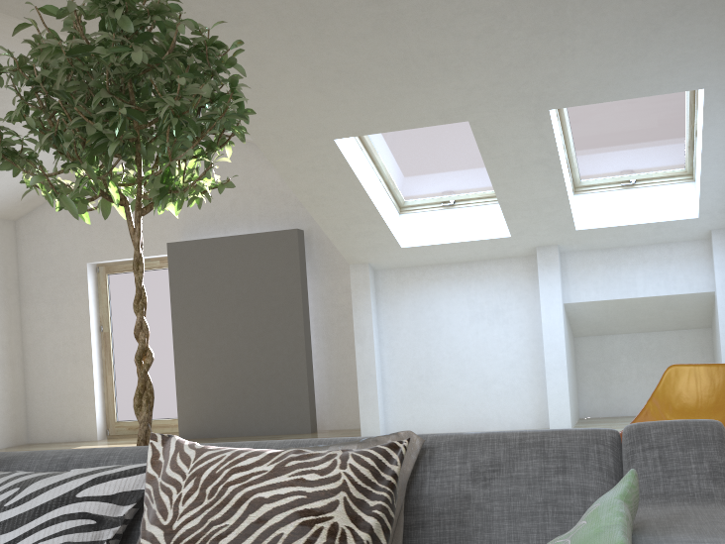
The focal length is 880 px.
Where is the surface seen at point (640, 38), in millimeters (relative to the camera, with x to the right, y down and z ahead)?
(1755, -1473, 5550)

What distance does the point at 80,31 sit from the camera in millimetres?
2416

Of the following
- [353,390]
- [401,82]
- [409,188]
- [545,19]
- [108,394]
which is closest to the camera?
[545,19]

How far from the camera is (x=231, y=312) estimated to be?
991cm

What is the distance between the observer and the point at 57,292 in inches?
433

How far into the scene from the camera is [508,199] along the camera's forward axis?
7439 mm

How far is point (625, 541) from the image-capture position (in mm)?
1141

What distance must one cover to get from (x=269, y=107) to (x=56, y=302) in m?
5.70

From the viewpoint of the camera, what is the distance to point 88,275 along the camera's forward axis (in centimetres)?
1090

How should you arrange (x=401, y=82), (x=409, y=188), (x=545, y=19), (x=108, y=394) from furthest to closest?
(x=108, y=394), (x=409, y=188), (x=401, y=82), (x=545, y=19)

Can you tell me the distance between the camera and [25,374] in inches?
437

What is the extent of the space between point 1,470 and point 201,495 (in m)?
0.84

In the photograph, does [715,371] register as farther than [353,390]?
No

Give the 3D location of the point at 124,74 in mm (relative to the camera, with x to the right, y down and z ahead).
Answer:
(-661, -546, 2524)

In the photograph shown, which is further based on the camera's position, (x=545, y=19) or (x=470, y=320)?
(x=470, y=320)

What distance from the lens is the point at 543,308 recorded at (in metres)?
8.12

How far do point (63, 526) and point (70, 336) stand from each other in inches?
376

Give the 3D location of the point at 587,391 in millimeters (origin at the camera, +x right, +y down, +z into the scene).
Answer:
(2329, 1237, 8923)

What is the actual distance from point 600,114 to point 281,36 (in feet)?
8.78

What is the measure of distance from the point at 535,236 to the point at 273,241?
312 cm

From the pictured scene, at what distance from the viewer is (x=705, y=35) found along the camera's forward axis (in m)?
5.48

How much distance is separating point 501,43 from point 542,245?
2864mm
